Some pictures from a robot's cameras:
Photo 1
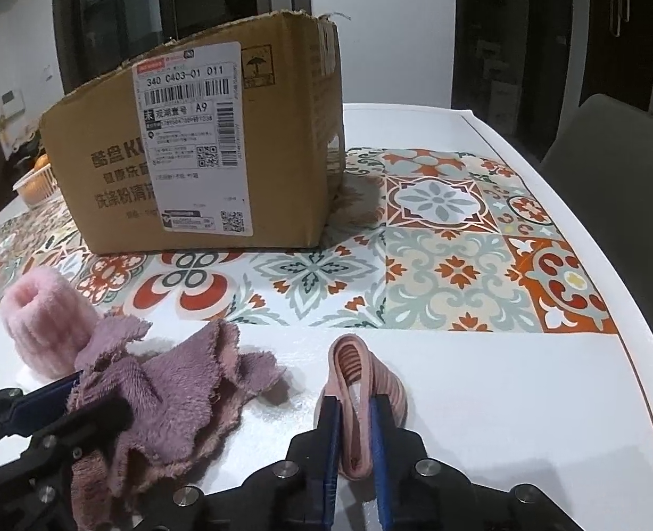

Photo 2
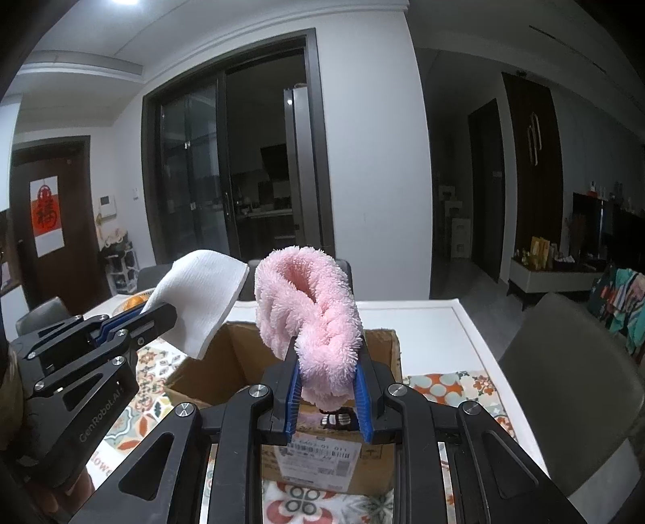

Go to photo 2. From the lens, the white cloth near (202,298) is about one hundred fifty-seven millimetres away.
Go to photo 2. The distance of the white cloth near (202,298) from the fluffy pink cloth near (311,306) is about ninety-one millimetres.
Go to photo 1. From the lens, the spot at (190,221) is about two hundred fifteen millimetres away.
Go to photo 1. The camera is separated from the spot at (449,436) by one hundred fourteen millimetres.
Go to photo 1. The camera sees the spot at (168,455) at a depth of one hundred four millimetres.
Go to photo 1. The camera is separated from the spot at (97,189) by two hundred six millimetres.
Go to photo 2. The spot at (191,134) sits one thousand four hundred sixty-one millimetres from the camera.
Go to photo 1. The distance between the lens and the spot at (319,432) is ninety-one millimetres.
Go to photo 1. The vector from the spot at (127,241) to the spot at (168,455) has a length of one hundred ninety-three millimetres.
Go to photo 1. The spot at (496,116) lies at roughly two thousand eight hundred eighteen millimetres from the camera.
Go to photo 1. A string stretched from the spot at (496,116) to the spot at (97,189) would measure three thousand five hundred fifty-eight millimetres.
